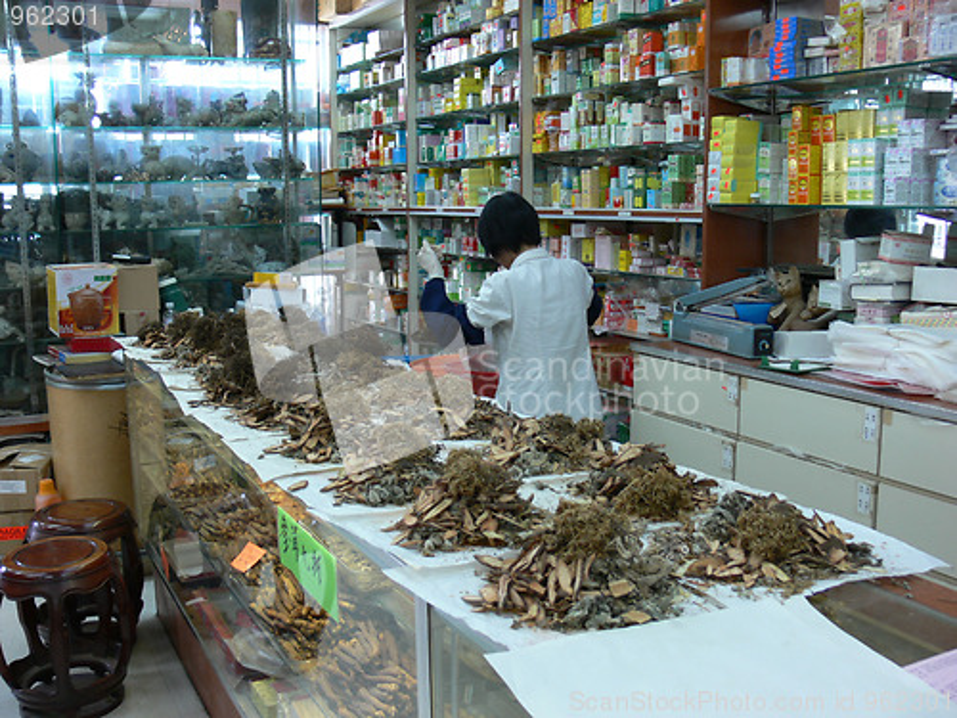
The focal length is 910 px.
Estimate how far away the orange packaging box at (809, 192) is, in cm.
390.8
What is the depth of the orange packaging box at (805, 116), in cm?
390.6
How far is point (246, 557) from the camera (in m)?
2.33
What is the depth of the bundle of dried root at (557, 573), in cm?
126.1
